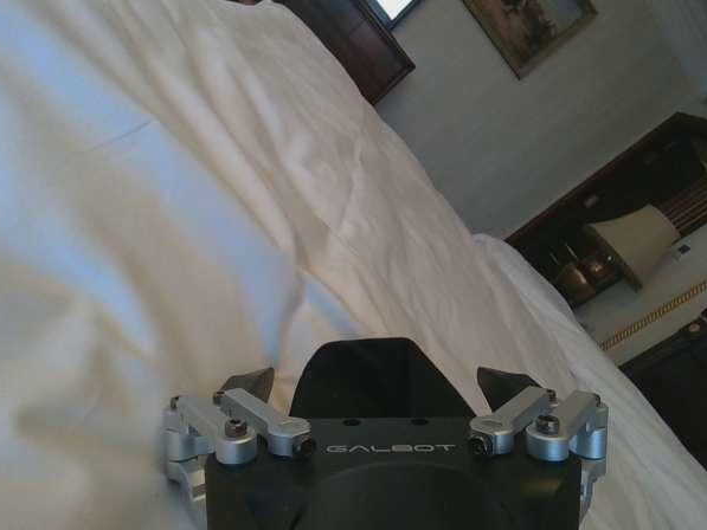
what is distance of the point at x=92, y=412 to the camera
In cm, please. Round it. 14 centimetres
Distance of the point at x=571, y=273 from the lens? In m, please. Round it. 2.54 metres
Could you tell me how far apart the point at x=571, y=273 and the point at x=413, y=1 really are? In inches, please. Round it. 79 inches
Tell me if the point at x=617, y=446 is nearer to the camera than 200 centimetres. Yes
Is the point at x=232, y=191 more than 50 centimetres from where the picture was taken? No
